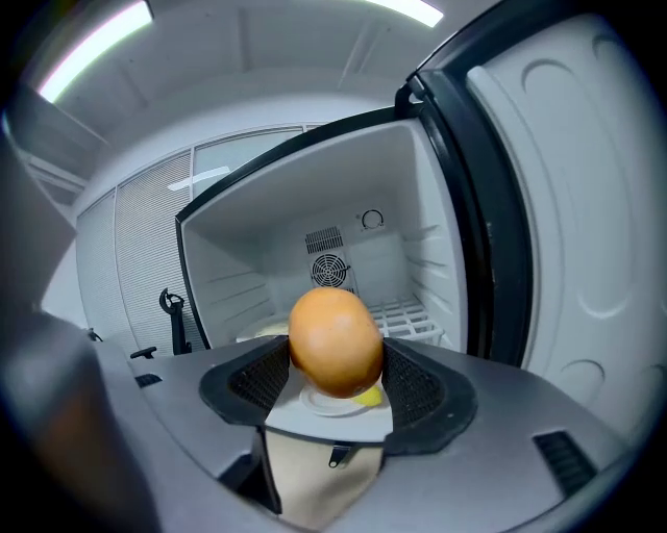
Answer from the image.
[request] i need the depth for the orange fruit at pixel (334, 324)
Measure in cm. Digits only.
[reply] 7.9
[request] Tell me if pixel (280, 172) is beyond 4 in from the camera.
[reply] yes
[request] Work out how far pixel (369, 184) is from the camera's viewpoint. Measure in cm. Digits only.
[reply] 24.4
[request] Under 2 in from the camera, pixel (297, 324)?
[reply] no
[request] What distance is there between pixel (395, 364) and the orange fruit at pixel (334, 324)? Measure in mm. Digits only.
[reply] 39
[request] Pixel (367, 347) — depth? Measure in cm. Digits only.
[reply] 7.7
